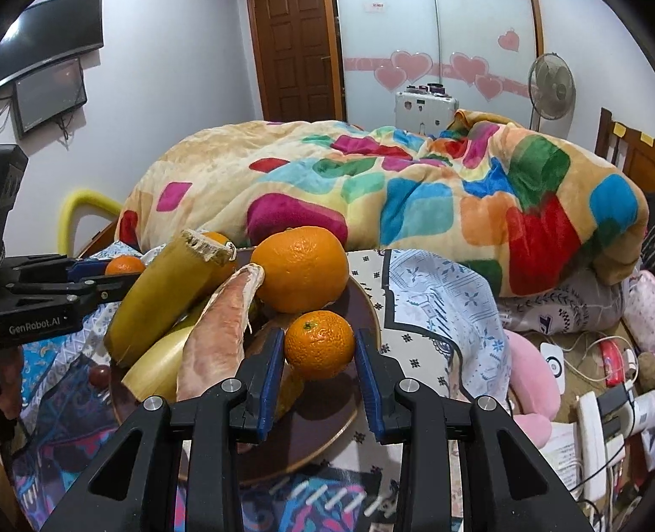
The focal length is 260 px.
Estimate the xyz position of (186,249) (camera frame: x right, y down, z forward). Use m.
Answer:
(-0.077, -0.010, 0.130)

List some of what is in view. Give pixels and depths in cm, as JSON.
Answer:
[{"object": "dark brown plate", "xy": [358, 305], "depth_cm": 17.6}]

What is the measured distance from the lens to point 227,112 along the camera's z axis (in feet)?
6.400

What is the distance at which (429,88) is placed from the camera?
4.114ft

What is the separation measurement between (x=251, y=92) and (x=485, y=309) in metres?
2.865

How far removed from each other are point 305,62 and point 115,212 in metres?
2.077

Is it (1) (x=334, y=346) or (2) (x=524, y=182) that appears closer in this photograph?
(1) (x=334, y=346)

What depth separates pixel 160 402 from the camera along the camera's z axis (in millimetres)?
59

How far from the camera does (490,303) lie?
0.247 m

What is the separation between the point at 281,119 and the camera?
2.379m

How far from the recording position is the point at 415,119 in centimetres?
129.7

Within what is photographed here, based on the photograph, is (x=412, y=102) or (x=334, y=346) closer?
(x=334, y=346)

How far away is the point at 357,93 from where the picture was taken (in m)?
1.590

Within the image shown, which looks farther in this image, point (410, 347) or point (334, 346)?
point (410, 347)

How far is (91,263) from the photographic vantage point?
144 millimetres

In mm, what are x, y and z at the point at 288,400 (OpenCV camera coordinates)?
(-20, 70, 123)

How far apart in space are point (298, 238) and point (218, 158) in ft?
1.913

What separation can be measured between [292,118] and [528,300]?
2.624 metres
